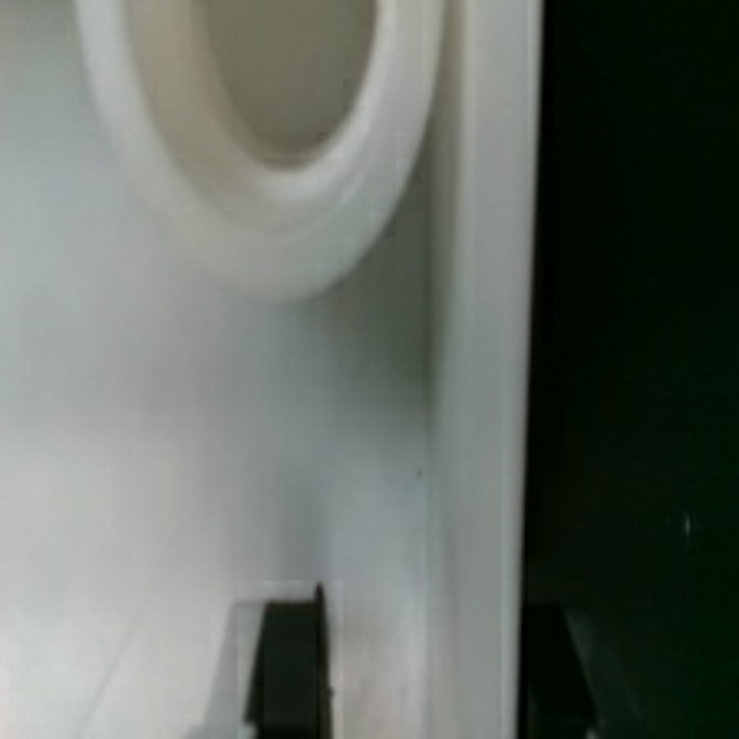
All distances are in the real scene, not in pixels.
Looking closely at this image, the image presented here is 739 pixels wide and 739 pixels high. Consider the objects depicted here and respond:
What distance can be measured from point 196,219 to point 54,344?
4.0cm

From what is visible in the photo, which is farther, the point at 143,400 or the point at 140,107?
the point at 143,400

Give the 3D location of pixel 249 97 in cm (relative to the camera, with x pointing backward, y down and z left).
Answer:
(-7.4, -2.1, 1.8)

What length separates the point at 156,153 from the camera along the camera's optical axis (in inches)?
2.08

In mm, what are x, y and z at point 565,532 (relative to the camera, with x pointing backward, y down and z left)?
(-92, 17, -33)

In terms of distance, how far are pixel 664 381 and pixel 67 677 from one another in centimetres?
10.5

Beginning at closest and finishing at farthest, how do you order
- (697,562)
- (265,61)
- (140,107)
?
(140,107) < (265,61) < (697,562)

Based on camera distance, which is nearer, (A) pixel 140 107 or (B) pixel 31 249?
(A) pixel 140 107

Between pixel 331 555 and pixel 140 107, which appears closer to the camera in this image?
pixel 140 107

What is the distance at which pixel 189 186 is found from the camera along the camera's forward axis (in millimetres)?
54

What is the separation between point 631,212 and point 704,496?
33 millimetres

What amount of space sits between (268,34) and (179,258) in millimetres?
23

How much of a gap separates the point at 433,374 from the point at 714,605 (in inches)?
2.34

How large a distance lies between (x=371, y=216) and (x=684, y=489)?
0.070m

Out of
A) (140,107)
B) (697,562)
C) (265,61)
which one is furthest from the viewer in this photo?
(697,562)

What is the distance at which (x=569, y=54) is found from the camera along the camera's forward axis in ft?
0.256

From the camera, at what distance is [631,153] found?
81 mm

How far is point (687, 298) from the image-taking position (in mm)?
85

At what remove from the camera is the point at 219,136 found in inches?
2.73

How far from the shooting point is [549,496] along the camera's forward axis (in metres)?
0.090

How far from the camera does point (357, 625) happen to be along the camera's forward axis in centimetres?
9.0

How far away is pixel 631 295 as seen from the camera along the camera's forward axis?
0.085 m

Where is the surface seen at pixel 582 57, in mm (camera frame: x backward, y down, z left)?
(-78, -26, -31)
